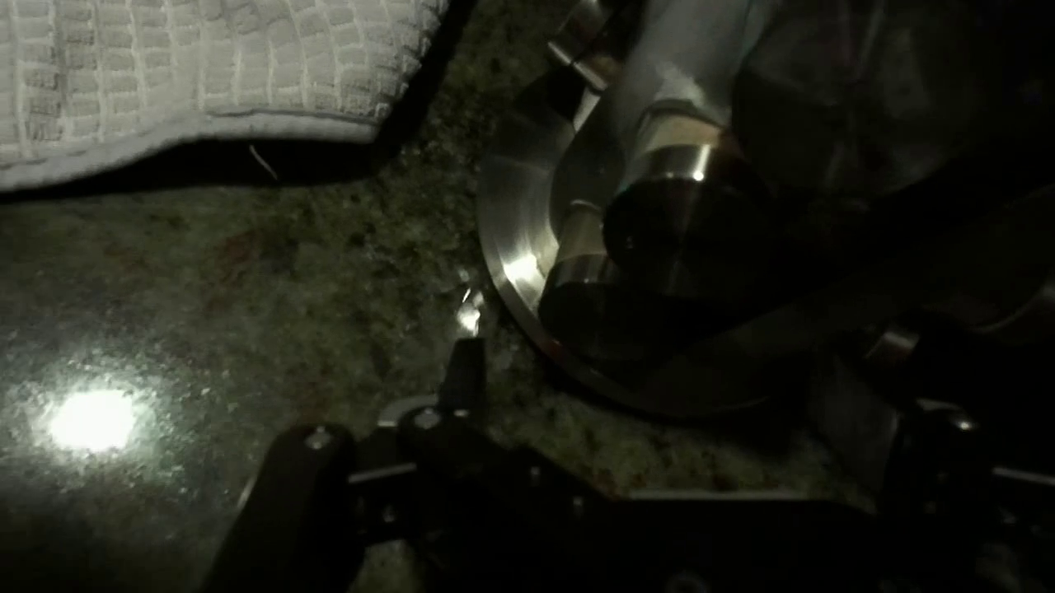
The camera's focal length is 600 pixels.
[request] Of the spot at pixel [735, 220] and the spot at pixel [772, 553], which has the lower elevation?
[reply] The spot at pixel [735, 220]
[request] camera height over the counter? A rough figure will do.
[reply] Around 25 cm
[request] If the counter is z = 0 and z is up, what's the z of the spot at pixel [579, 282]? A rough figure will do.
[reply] Around 9 cm
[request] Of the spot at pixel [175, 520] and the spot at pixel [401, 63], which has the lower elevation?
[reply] The spot at pixel [175, 520]
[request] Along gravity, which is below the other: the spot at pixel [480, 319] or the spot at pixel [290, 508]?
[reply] The spot at pixel [480, 319]
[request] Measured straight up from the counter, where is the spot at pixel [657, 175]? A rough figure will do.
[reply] Around 14 cm
